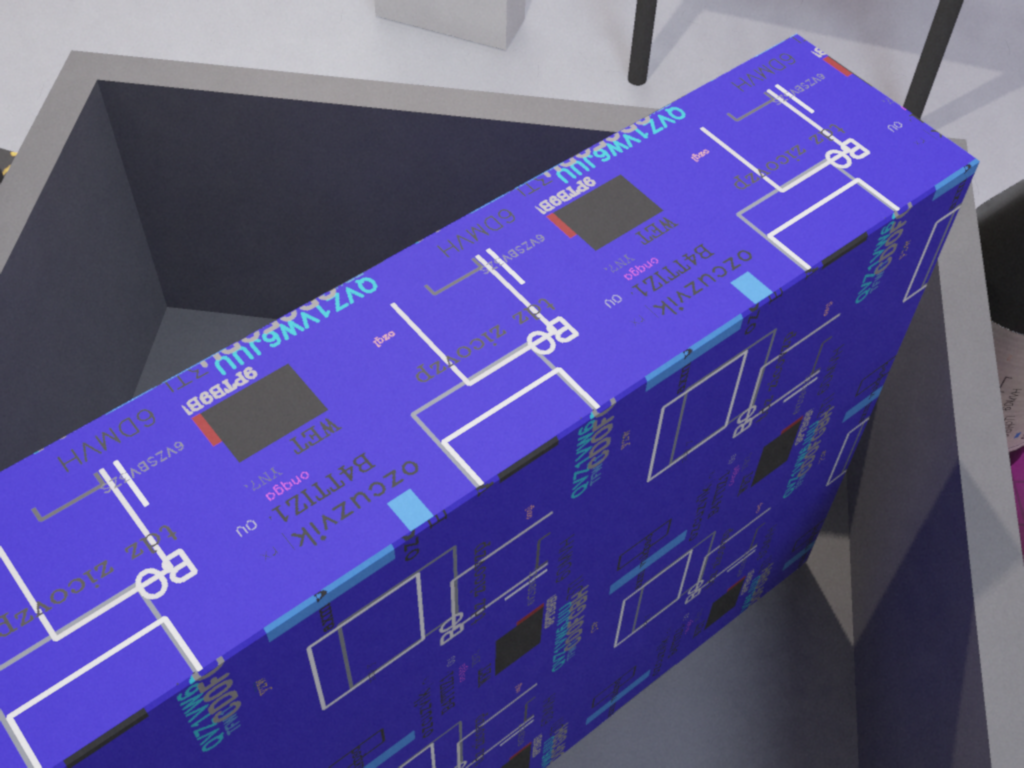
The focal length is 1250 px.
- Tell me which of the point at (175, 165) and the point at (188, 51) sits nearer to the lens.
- The point at (175, 165)
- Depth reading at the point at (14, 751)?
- ~0.202 m
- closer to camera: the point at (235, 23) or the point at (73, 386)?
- The point at (73, 386)
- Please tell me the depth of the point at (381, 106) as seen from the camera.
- ~0.411 m
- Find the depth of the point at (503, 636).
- ~0.294 m
